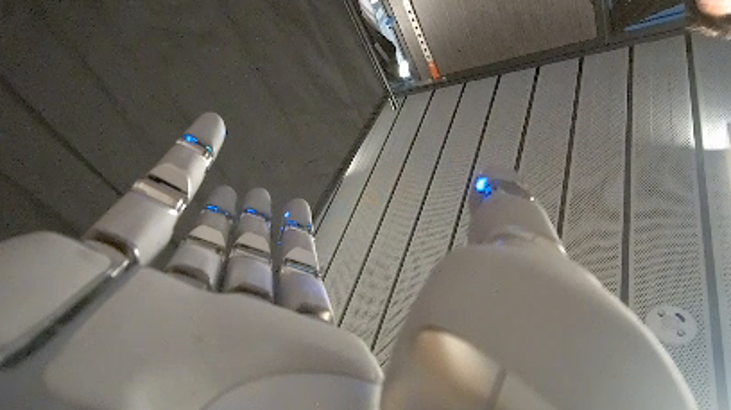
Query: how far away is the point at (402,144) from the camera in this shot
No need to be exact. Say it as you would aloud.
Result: Seven feet
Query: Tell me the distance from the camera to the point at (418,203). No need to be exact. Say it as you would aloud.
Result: Six feet
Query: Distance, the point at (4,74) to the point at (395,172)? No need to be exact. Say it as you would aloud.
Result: Five feet
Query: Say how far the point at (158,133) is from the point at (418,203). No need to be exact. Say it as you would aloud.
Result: Four feet
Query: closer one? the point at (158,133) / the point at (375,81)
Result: The point at (158,133)
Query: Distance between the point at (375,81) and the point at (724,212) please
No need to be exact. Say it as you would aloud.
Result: Three feet
